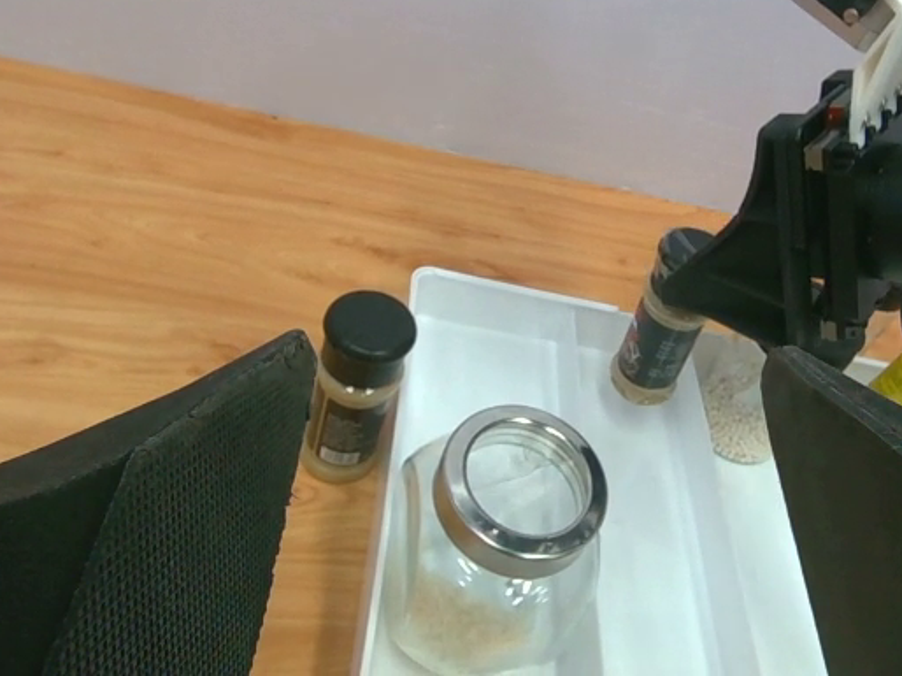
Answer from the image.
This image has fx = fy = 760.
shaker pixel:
657,339
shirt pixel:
No shirt in view.
